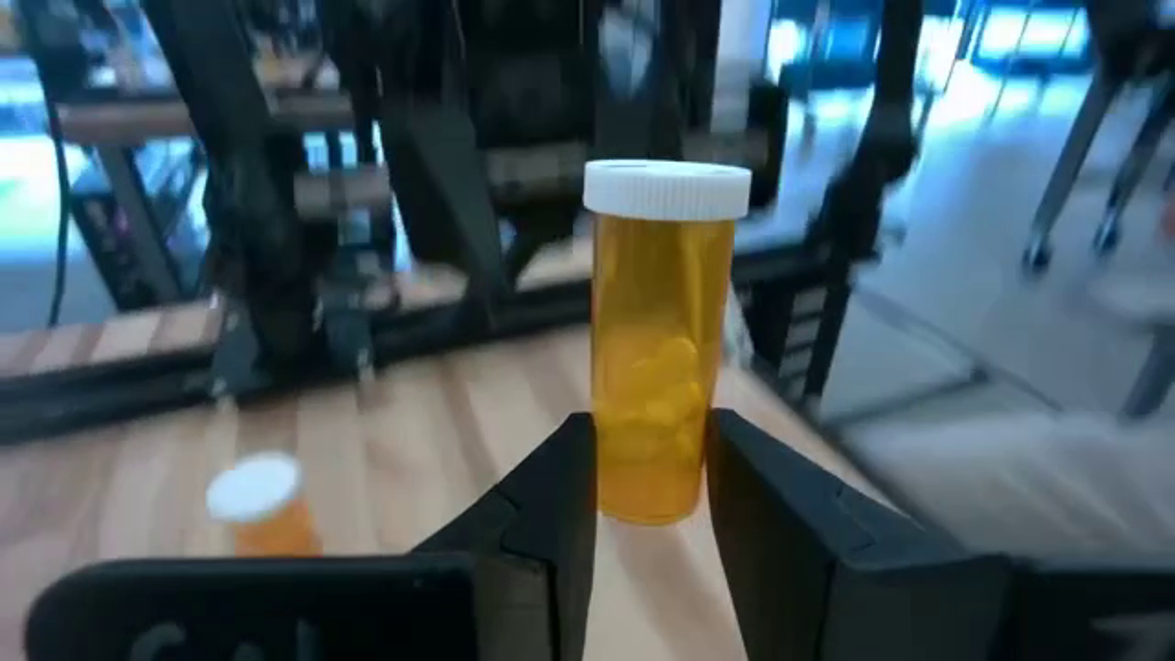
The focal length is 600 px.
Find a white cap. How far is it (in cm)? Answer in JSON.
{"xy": [634, 190], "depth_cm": 8.8}
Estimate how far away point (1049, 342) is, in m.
2.12
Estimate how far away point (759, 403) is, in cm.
49.1
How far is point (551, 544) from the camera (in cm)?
6.2
